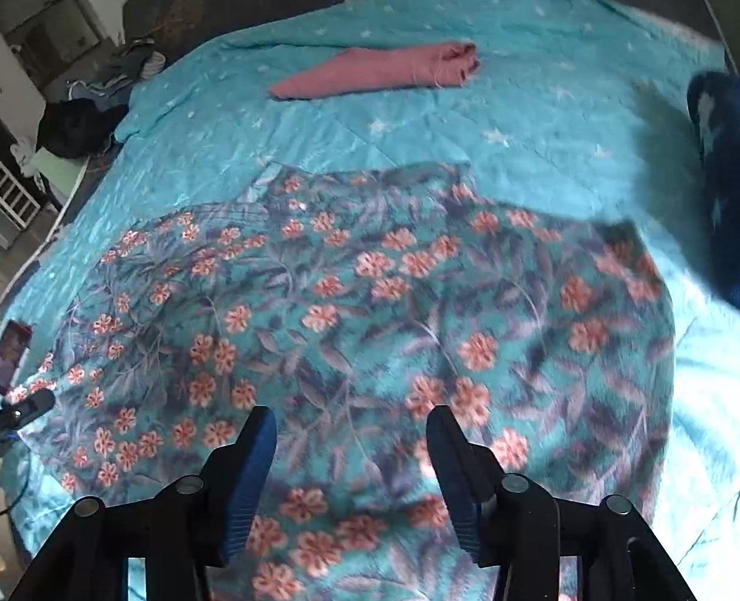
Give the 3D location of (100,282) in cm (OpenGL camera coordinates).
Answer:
(-26.2, 2.1, -29.0)

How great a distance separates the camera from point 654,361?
13.1 centimetres

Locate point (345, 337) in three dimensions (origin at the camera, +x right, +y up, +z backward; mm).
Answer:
(-13, -20, -194)

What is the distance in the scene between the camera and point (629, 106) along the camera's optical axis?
285 millimetres

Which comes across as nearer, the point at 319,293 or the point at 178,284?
the point at 319,293

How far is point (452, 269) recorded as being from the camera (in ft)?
0.658

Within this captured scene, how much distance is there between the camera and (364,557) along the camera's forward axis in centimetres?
13.1

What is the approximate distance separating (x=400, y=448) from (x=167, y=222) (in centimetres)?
29.4

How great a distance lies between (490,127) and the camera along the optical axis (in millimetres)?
288

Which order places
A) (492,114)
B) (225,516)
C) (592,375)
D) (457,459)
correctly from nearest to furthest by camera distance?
(225,516) → (457,459) → (592,375) → (492,114)

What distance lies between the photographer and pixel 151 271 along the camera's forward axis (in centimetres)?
27.7

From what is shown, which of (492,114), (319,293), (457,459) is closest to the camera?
(457,459)

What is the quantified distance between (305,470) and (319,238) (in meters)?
0.149

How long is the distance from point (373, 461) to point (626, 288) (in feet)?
0.511

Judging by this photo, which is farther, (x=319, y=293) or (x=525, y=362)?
(x=319, y=293)

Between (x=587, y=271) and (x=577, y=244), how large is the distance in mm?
20

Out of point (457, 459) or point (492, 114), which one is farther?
point (492, 114)

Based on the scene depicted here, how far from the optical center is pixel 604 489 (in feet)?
0.372

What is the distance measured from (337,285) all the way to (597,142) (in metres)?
0.256

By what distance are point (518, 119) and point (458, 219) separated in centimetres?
15.7

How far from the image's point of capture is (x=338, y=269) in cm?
22.1

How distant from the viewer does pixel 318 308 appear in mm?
208

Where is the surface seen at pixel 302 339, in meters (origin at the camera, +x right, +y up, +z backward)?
(-0.037, -0.022, -0.200)
